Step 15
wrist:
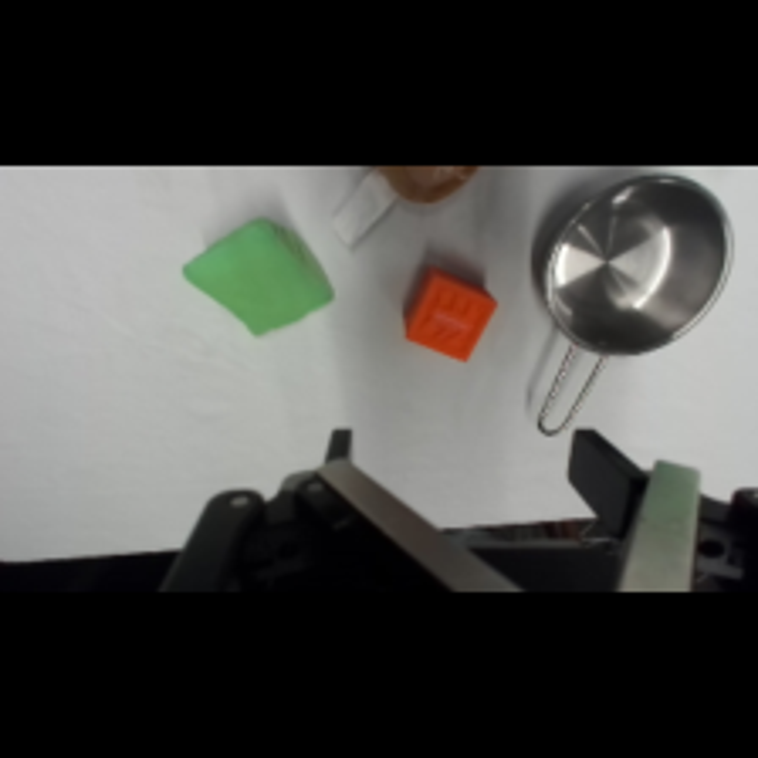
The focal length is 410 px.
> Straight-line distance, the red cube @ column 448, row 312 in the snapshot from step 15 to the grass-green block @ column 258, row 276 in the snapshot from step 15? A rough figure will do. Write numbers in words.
one hundred fifty-three millimetres
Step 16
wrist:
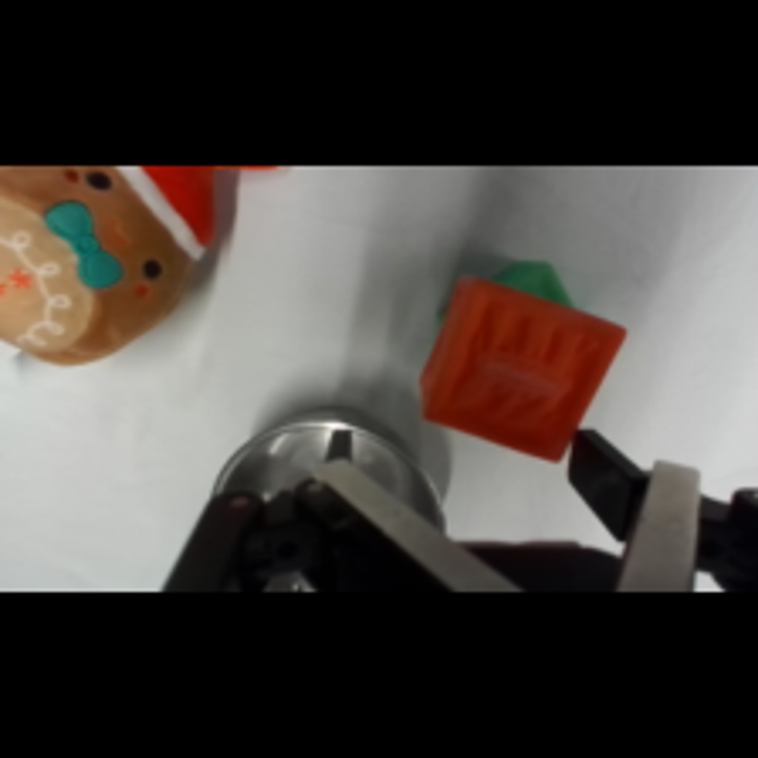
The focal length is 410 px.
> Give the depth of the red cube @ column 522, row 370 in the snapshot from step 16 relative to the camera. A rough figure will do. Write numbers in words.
one hundred forty-nine millimetres
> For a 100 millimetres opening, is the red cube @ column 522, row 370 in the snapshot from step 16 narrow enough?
yes
